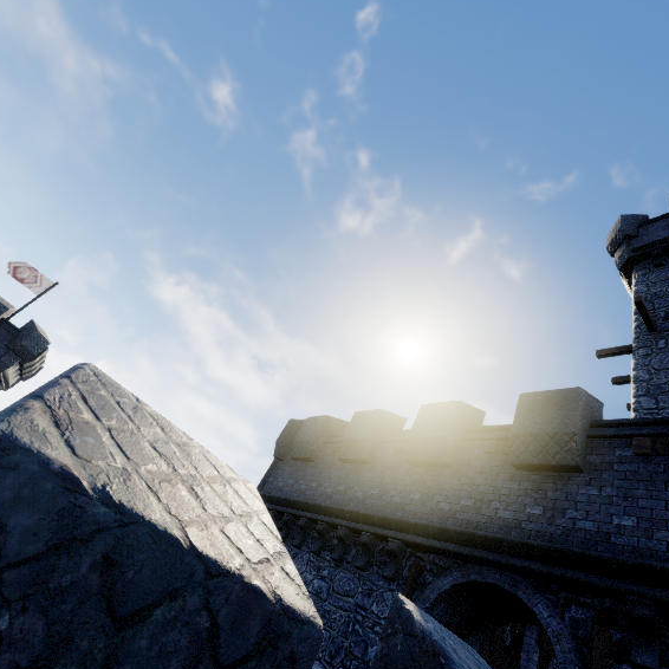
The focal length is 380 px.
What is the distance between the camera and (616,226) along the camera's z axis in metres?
19.0

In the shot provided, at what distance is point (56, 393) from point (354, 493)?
1086cm

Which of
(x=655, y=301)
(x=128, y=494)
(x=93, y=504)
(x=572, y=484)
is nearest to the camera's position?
(x=93, y=504)

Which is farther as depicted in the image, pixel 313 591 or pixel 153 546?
pixel 313 591

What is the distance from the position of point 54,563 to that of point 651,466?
8555 millimetres

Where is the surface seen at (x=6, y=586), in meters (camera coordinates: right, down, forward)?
(-0.80, 0.62, 0.91)

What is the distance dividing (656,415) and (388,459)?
29.1ft

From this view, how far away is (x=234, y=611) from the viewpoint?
1.21 meters

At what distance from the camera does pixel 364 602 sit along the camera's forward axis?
8805mm

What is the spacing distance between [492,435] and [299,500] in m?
6.93

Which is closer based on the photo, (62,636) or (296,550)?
(62,636)

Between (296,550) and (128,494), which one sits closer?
(128,494)

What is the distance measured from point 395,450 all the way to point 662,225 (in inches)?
664

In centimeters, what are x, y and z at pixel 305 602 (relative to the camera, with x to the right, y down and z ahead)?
(-12, 109, 148)

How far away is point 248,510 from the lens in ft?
6.52

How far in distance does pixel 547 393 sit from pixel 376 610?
251 inches

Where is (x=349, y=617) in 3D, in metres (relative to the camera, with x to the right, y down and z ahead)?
(0.37, 6.86, 8.78)

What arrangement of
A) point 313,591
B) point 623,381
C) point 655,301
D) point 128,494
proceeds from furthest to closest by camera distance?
point 623,381 → point 655,301 → point 313,591 → point 128,494

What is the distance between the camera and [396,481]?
10.3 metres

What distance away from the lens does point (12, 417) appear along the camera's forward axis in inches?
42.8

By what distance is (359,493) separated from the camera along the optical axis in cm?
1097

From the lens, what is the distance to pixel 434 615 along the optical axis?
775cm

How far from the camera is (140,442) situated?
1655 mm
